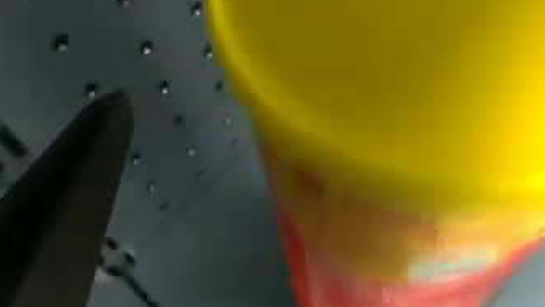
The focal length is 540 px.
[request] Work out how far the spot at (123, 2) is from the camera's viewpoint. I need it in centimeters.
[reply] 20.0 cm
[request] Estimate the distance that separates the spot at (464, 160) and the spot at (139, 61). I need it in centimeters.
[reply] 17.9 cm
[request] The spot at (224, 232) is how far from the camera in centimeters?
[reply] 28.6 cm
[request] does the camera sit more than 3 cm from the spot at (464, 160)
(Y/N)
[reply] Y
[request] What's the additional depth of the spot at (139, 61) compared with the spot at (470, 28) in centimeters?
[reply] 15.3 cm
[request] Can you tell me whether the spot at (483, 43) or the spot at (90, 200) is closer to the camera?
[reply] the spot at (483, 43)
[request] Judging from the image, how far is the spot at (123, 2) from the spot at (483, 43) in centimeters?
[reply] 16.2 cm
